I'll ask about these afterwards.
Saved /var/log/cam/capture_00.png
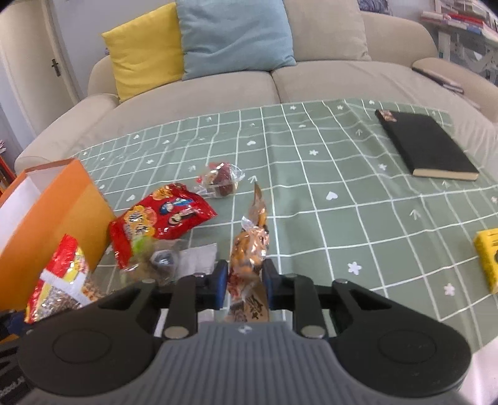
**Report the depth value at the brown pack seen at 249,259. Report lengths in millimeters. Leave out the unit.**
138

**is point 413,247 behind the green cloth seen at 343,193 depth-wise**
No

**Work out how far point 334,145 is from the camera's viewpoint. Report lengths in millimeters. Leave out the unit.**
335

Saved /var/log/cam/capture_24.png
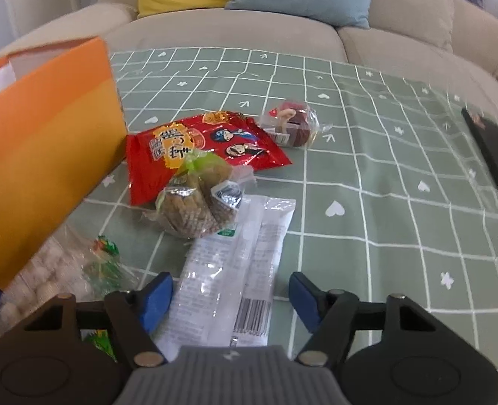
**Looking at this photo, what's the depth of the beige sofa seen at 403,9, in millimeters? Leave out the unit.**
646

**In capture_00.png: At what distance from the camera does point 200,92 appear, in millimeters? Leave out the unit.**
627

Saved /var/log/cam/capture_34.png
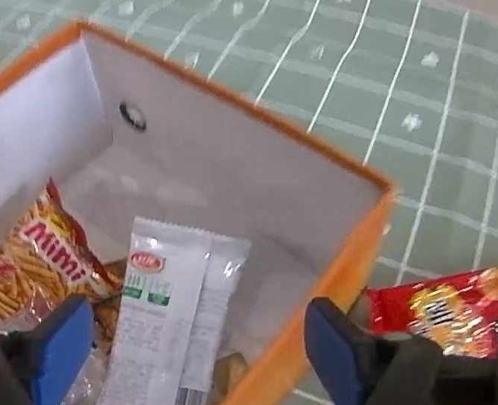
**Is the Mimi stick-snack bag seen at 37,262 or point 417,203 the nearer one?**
Mimi stick-snack bag seen at 37,262

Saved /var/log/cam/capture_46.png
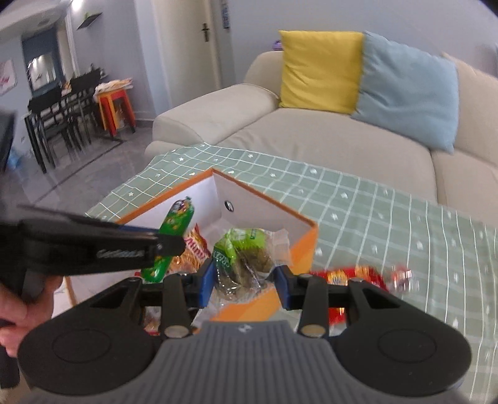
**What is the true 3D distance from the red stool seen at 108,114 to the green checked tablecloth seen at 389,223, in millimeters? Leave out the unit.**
2538

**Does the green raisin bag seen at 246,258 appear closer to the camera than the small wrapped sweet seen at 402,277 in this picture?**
Yes

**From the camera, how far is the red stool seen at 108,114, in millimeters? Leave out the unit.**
1978

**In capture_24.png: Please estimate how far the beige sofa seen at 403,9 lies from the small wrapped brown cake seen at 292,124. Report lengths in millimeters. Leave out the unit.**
846

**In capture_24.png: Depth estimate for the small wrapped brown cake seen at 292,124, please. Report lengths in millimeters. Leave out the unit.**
235

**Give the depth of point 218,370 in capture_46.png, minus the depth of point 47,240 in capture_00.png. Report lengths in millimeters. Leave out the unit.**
-136

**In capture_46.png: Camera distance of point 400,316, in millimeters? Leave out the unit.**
55

